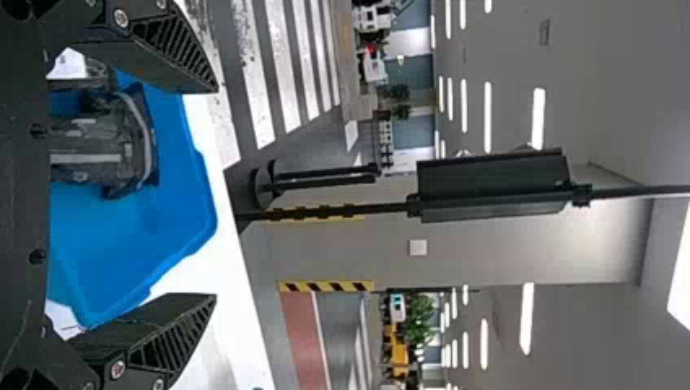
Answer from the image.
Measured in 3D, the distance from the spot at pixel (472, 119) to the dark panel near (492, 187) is 6.05 meters.
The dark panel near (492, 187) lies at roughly 1.71 meters from the camera.
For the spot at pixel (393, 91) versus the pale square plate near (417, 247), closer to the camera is the pale square plate near (417, 247).
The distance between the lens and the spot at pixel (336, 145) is 5.83 meters.
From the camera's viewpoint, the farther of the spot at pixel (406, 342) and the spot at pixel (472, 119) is the spot at pixel (406, 342).
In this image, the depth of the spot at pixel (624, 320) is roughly 2.66 meters.
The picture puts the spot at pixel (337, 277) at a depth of 2.81 meters.
